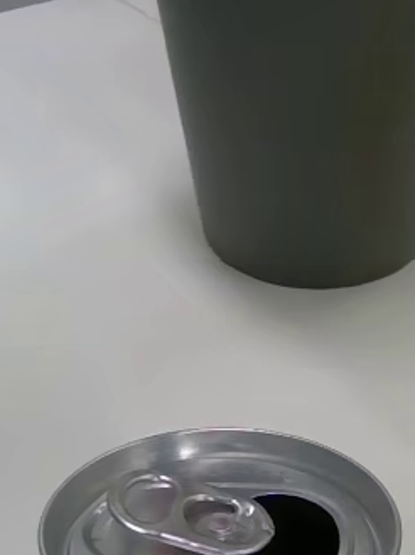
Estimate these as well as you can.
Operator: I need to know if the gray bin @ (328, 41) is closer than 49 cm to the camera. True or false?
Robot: True.
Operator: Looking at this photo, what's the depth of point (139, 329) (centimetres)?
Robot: 39.1
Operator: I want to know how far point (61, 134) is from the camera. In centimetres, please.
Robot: 60.1
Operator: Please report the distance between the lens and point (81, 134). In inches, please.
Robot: 23.6
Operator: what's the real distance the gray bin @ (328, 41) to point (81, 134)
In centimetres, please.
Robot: 33.2
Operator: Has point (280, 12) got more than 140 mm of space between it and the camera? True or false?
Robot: True.
